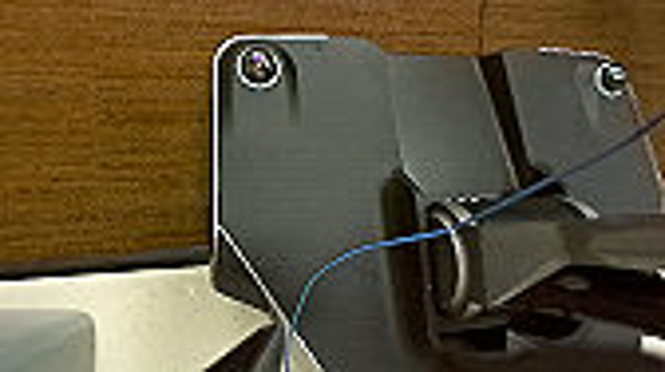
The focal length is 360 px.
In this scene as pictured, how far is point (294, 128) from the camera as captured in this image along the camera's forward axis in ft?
1.47

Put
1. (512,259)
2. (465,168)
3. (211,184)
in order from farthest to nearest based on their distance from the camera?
1. (465,168)
2. (211,184)
3. (512,259)

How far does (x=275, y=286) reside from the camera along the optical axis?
393 millimetres

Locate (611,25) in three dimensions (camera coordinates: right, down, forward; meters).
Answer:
(0.705, -0.406, 0.906)

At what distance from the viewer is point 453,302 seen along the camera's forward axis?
36.5 centimetres

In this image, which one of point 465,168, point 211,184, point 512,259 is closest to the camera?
point 512,259

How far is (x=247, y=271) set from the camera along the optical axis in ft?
1.30

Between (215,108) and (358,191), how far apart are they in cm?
20.1

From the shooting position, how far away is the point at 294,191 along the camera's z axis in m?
0.43

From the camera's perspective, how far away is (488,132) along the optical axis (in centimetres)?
54.5

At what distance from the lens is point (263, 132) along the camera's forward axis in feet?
1.44

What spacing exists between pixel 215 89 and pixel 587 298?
442 mm

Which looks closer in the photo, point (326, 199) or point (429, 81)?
point (326, 199)

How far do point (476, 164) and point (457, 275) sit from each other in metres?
0.22

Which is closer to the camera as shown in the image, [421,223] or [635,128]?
[421,223]

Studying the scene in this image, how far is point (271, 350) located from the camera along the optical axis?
98 mm

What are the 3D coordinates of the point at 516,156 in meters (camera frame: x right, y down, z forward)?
(0.269, -0.044, 0.525)

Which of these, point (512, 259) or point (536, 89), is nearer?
point (512, 259)

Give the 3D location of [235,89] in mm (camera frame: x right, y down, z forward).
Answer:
(-120, -120, 444)

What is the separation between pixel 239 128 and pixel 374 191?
0.593 feet

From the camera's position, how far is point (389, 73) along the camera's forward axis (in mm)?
536

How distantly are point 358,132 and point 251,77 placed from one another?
150 millimetres

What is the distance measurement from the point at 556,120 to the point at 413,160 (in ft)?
0.77
